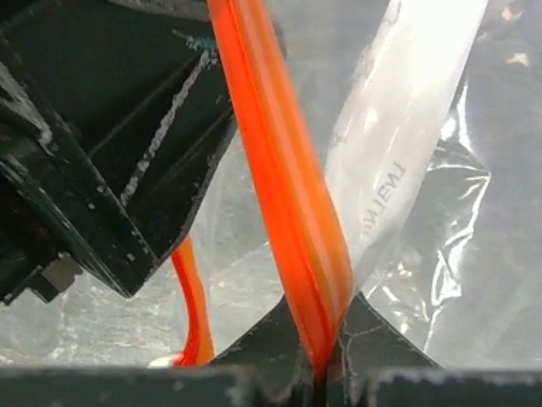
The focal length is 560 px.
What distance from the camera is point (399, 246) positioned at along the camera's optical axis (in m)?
0.296

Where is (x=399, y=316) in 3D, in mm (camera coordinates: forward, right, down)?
(299, 70, 62)

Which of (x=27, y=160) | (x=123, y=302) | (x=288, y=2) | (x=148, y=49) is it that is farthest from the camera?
(x=123, y=302)

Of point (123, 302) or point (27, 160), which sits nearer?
point (27, 160)

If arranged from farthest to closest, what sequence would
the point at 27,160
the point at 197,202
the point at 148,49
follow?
the point at 197,202 > the point at 148,49 > the point at 27,160

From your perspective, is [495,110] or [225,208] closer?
[495,110]

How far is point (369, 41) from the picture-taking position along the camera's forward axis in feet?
0.963

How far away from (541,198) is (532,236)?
0.021 metres

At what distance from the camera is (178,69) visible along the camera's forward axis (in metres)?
0.132

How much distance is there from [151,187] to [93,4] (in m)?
0.044

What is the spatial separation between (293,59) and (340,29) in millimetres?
30

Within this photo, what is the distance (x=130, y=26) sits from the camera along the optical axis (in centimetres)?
11.3

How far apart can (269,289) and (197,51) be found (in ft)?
0.662

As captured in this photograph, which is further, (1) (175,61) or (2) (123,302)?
(2) (123,302)

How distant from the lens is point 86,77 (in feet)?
0.361

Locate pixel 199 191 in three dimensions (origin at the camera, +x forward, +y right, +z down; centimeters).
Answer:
(14.3, -1.8, -0.3)

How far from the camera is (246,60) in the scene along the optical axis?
0.326 feet

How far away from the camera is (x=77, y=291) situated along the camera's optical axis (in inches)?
13.79

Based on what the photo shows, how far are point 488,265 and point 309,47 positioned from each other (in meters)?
0.152

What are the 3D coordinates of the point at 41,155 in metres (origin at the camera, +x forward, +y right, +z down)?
(0.093, -0.036, -0.008)

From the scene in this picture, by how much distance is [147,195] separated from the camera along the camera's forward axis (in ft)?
0.427

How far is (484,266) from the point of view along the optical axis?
0.935 ft
